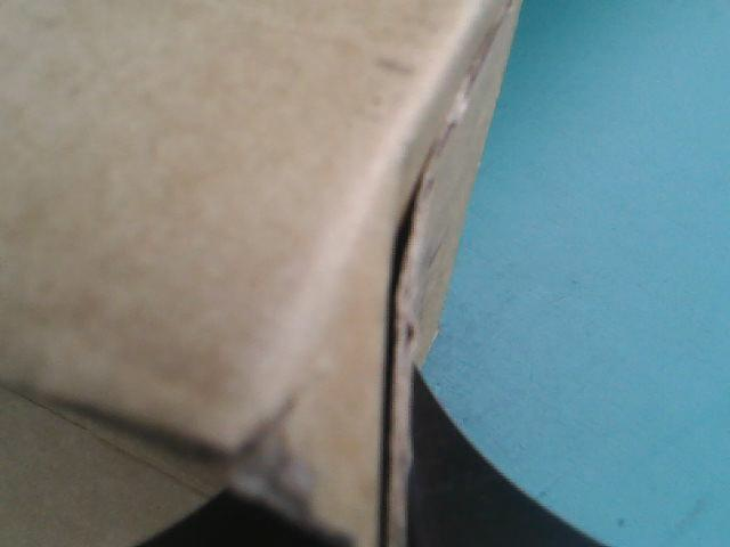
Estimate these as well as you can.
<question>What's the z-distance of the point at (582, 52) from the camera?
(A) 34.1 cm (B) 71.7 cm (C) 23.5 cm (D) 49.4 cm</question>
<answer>(A)</answer>
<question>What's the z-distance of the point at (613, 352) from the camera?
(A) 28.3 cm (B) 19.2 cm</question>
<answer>(A)</answer>
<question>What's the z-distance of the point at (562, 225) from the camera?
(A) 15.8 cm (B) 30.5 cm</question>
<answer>(B)</answer>
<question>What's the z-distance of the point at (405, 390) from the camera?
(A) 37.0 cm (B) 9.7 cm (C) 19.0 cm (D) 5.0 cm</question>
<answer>(B)</answer>
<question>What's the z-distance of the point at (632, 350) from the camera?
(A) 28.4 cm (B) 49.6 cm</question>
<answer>(A)</answer>
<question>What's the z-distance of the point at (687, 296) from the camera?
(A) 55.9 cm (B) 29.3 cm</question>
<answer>(B)</answer>
